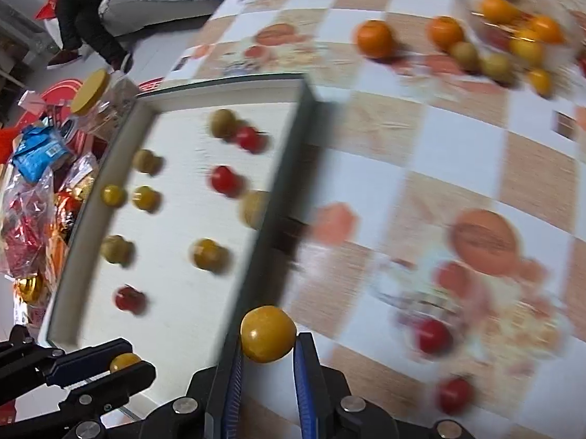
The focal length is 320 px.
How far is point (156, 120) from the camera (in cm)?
33.0
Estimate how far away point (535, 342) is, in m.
0.14
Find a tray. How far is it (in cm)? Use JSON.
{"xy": [194, 313], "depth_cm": 24.2}
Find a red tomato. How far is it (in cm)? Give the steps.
Pixel: (223, 179)
Opposite edges: (212, 170), (237, 190)
Apparent size = sqrt((237 - 212)**2 + (190 - 170)**2) = 32 px
True size ~ 2.5 cm
Depth = focal length * true size / apparent size = 320 * 2.5 / 32 = 25.0 cm
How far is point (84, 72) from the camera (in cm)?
191.0
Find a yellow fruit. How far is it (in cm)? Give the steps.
Pixel: (267, 330)
Opposite edges: (241, 340), (295, 326)
Apparent size = sqrt((295 - 241)**2 + (340 - 326)**2) = 56 px
True size ~ 2.2 cm
Depth = focal length * true size / apparent size = 320 * 2.2 / 56 = 12.6 cm
